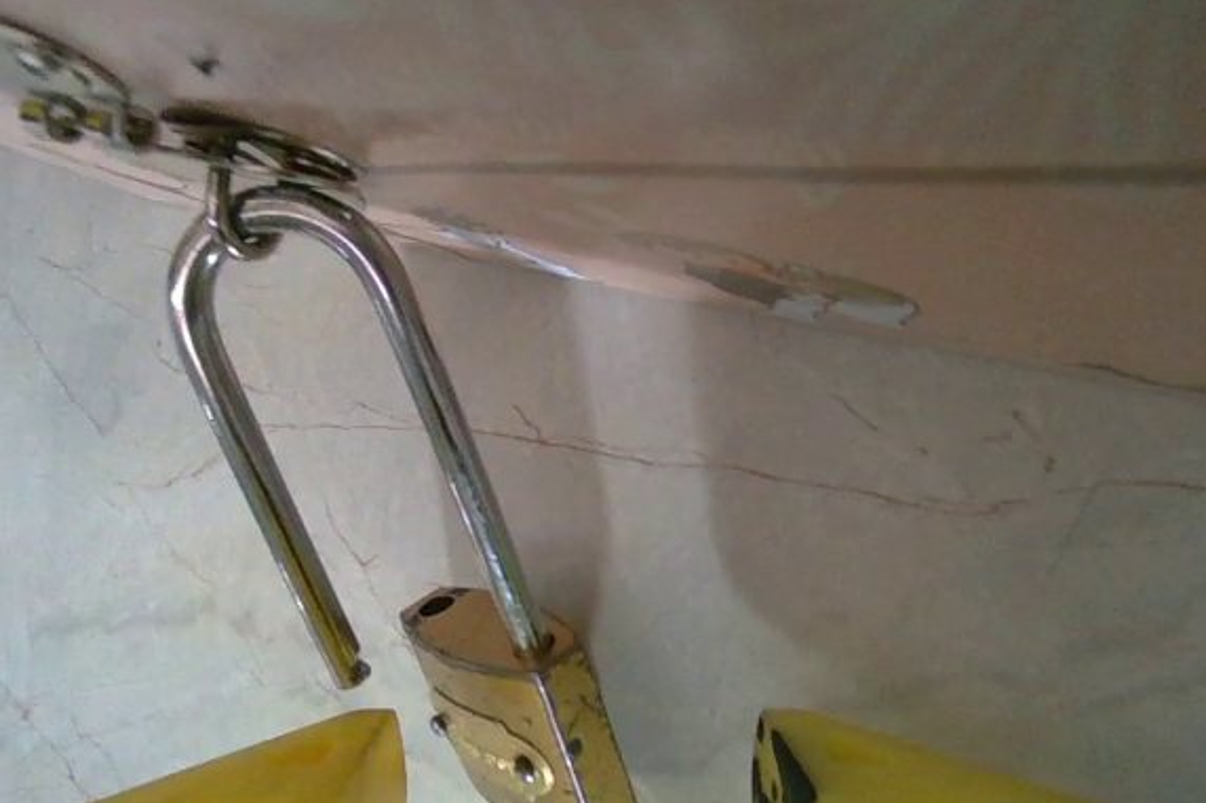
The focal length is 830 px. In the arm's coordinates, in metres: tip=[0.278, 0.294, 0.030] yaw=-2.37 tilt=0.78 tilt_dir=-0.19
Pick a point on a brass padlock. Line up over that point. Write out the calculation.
Brass padlock: at (521, 742)
Spot straight below the gripper: (577, 751)
Error right in the picture ≈ -0.005 m
Error up in the picture ≈ 0.001 m
Picture right, in the arm's axes = (cos(yaw), sin(yaw)) = (cos(-2.37), sin(-2.37)) = (-0.717, -0.697)
Picture up, in the arm's axes = (-sin(yaw), cos(yaw)) = (0.697, -0.717)
Move = error right · picture right + error up · picture up = -0.005 · (-0.717, -0.697) + 0.001 · (0.697, -0.717) = (0.004, 0.003) m
New position = tip + move = (0.278, 0.294) + (0.004, 0.003) = (0.282, 0.297) m
Length of the move = √(0.004² + 0.003²) = 0.005 m
Lined up to begin with (within 0.02 m)? 0.005 < 0.02, so yes
